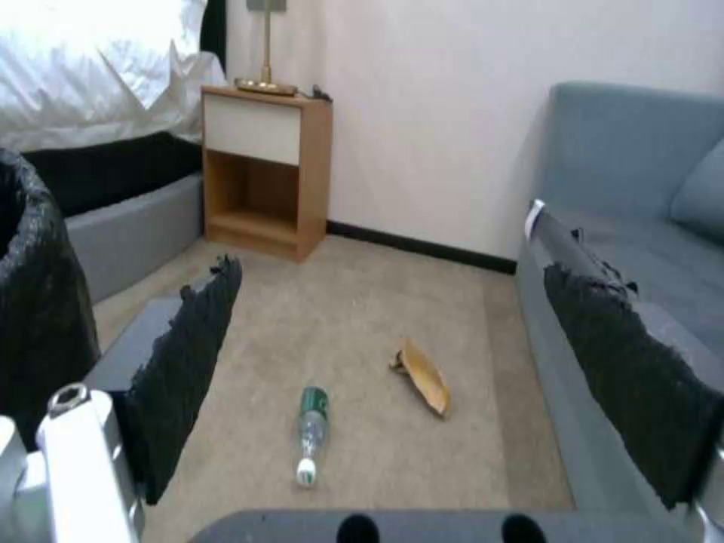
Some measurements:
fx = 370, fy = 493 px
### Which is closer to where the photo was taken from, the bottle at column 310, row 434 or the spot at pixel column 240, row 176?
The bottle at column 310, row 434.

### What depth does the camera see the spot at pixel column 529, row 75 at in metres?
1.33 m.

### Could you work out the distance between the bottle at column 310, row 434 and the spot at pixel column 445, row 439 in metres?
0.28 m.

